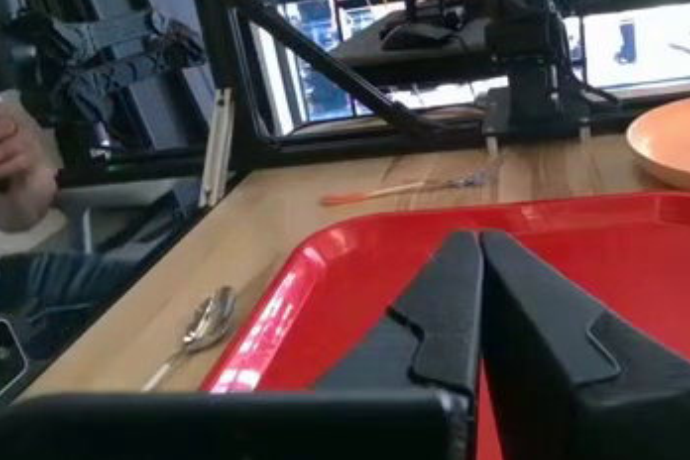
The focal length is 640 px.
distance from fingertips to the tray at (673, 254):
0.396 m.
